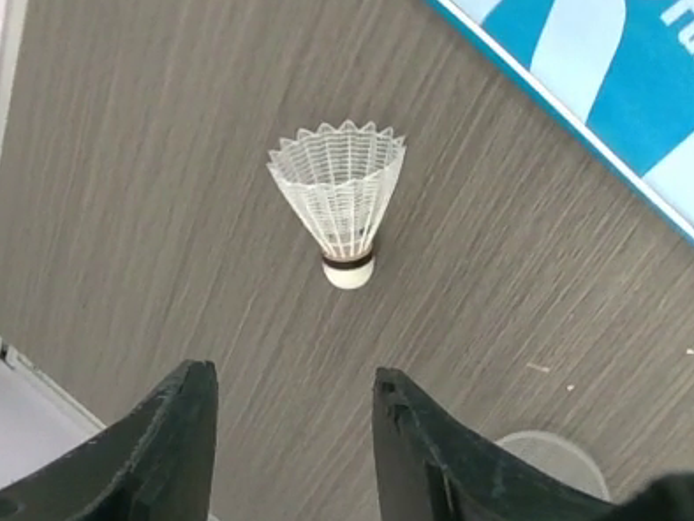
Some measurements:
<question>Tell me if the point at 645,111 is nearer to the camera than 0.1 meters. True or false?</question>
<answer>false</answer>
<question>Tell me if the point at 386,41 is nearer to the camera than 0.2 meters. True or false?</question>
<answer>false</answer>
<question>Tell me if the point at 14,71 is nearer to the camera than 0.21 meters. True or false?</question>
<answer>false</answer>
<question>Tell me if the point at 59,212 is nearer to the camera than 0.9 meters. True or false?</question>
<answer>true</answer>
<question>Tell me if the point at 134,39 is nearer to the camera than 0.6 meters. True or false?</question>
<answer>true</answer>
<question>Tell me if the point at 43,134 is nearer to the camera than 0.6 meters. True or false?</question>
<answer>true</answer>
